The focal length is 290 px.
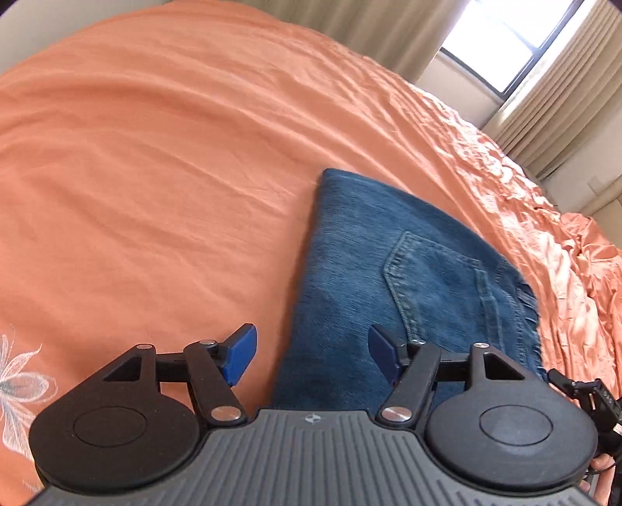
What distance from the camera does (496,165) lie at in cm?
71.2

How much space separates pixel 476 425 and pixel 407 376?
2.9 centimetres

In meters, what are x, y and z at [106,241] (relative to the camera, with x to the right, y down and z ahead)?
(-0.145, -0.013, 0.169)

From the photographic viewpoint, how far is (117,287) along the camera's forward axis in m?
0.16

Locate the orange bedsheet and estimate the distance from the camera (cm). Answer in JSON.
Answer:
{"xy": [156, 164], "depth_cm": 21.8}

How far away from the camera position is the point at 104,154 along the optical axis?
7.82 inches

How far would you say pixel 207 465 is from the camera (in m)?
0.04

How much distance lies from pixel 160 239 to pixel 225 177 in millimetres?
86

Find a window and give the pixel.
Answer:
[502, 43]

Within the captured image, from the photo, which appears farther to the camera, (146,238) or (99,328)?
(146,238)

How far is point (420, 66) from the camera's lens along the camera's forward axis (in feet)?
3.79

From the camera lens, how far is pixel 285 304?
0.21m

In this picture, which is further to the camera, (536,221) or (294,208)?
(536,221)

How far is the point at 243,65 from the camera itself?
1.192 feet

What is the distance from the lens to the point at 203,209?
0.714ft

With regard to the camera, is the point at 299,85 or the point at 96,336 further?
the point at 299,85

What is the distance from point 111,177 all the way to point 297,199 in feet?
0.56

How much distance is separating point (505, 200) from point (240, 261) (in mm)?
665

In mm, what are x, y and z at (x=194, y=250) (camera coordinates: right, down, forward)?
(-84, -7, 197)

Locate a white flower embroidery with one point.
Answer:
[20,382]
